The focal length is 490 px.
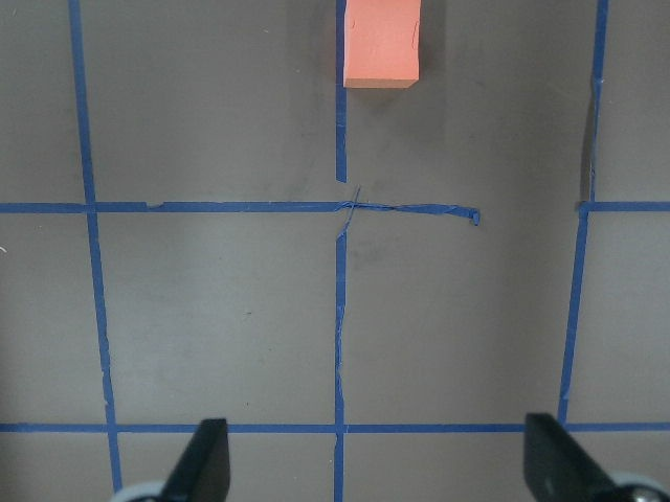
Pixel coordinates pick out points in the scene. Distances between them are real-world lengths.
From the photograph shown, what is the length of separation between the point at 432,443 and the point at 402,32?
1.327 ft

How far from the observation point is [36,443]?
0.519 m

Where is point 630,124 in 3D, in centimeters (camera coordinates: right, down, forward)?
(27.4, -11.9, 45.1)

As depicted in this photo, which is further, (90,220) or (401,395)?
(401,395)

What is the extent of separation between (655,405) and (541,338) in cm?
14.8

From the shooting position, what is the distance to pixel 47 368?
0.501 m

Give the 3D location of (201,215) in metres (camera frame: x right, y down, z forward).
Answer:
(-0.130, -0.035, 0.469)

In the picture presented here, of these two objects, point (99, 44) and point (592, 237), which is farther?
point (592, 237)

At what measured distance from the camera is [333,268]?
48.0 cm

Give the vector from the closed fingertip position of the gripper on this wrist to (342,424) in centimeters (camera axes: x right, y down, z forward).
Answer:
(-0.5, 12.4, 35.3)

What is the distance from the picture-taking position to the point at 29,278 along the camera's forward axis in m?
0.482

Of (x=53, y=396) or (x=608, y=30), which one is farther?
(x=53, y=396)

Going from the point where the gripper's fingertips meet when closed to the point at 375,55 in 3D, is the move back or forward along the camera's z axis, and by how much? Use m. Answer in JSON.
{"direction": "forward", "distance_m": 0.226}

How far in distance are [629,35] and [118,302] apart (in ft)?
1.785

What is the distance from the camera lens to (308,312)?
1.604 ft

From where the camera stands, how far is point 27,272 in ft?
1.578

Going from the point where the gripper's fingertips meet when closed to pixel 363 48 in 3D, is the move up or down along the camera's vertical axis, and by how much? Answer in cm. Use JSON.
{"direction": "up", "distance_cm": 22.0}

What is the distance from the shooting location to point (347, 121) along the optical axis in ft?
1.483

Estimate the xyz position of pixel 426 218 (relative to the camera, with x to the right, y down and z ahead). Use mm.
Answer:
(87, -33, 470)

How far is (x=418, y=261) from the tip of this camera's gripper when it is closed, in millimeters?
329

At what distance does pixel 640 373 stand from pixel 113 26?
61.5 centimetres

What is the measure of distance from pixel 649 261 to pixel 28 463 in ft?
2.234

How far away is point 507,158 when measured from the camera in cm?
45.8

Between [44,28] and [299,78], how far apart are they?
0.768ft

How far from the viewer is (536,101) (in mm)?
447
